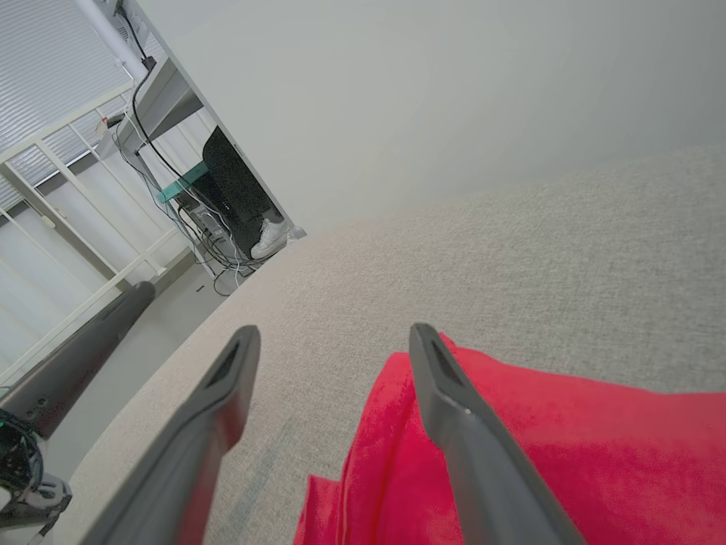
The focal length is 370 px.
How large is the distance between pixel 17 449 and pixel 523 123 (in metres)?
0.663

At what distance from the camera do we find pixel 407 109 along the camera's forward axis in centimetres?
66.3

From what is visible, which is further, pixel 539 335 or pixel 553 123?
pixel 553 123

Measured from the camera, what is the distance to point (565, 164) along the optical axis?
584 mm

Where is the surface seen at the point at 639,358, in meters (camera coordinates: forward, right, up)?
(0.190, 0.136, -0.043)

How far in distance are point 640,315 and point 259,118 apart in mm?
795

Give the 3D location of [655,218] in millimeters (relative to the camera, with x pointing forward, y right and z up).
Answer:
(266, 195, 36)

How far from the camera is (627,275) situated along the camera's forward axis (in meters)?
0.239

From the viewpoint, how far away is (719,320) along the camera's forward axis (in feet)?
0.604

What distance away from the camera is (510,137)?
2.018 feet

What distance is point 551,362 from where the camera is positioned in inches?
8.43

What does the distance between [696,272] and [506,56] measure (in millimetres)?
451

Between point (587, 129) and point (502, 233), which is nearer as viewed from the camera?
point (502, 233)

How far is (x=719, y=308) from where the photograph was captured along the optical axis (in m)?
0.189

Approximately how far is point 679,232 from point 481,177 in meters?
0.459

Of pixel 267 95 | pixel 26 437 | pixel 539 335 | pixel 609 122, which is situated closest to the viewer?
pixel 26 437

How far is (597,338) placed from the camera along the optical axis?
214 mm

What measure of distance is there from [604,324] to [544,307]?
0.040m

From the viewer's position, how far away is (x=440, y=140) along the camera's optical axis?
682 millimetres

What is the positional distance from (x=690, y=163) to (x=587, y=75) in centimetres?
32.4

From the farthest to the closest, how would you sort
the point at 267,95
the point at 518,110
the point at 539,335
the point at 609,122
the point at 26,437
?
the point at 267,95
the point at 518,110
the point at 609,122
the point at 539,335
the point at 26,437

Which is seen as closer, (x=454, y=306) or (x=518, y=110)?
(x=454, y=306)

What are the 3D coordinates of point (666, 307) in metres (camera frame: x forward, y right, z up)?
(0.206, 0.159, -0.019)
